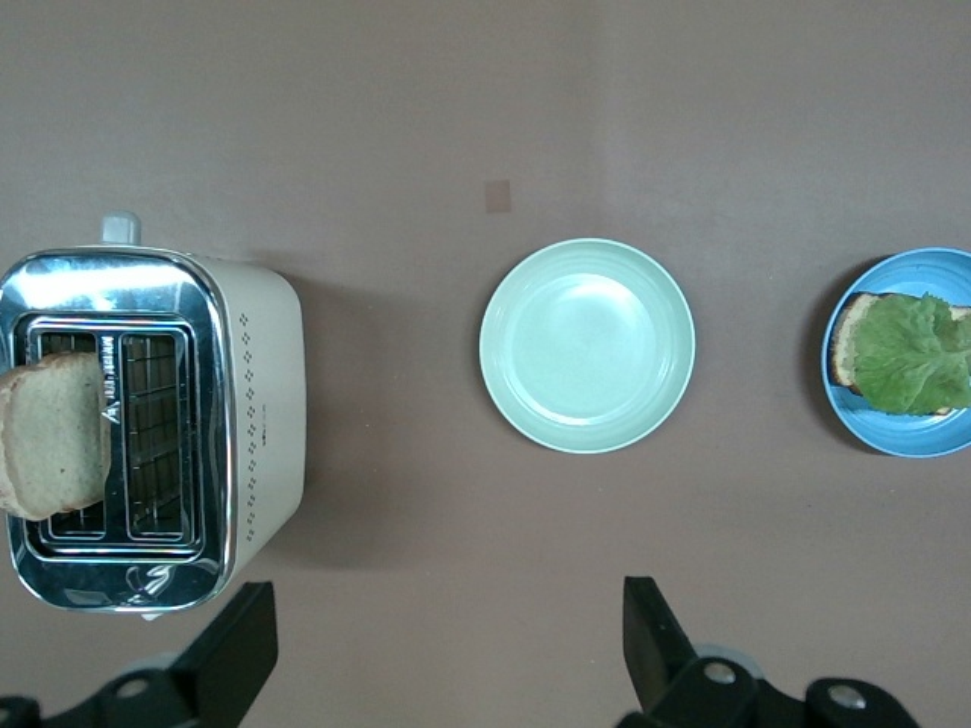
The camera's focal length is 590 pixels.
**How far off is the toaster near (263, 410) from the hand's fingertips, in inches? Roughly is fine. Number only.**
13

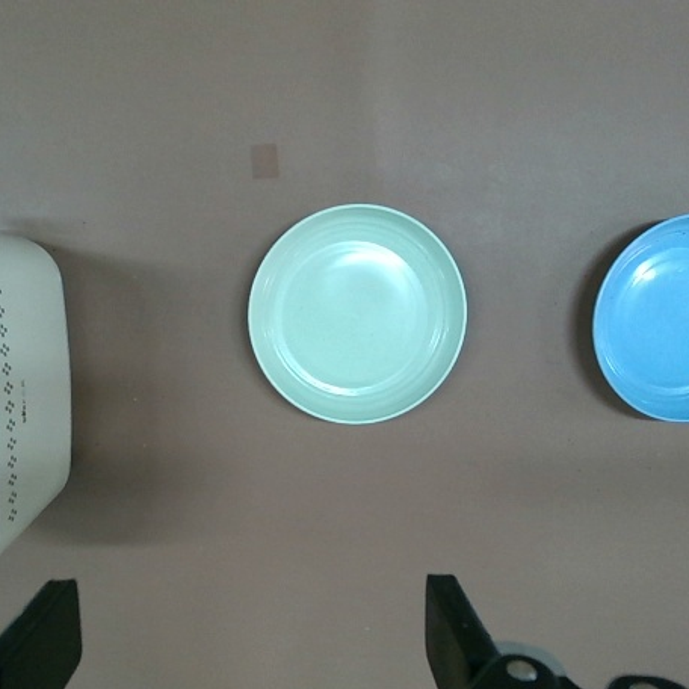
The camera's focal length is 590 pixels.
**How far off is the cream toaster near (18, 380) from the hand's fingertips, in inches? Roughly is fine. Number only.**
13

